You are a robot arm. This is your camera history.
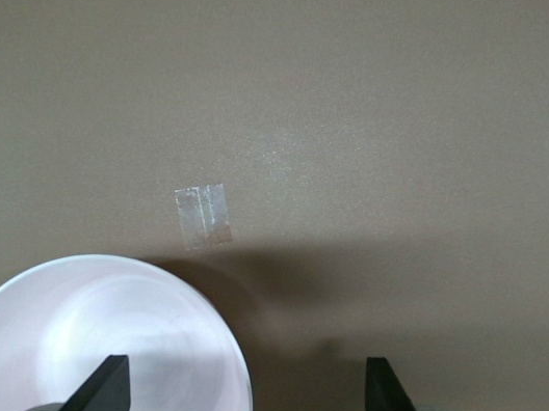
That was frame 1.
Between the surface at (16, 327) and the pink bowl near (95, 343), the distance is four centimetres.
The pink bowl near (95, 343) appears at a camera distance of nineteen centimetres.
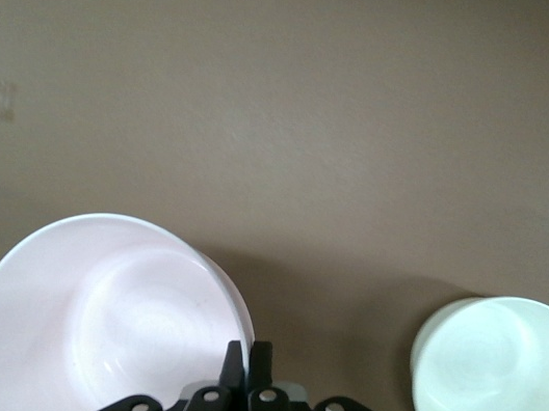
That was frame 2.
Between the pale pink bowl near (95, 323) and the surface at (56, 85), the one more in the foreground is the pale pink bowl near (95, 323).
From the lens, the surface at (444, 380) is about twenty-nine centimetres away.
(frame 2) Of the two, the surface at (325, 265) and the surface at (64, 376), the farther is the surface at (325, 265).
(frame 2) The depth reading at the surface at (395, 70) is thirty centimetres.
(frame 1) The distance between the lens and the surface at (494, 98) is twenty centimetres.
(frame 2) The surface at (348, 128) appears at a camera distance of thirty centimetres.
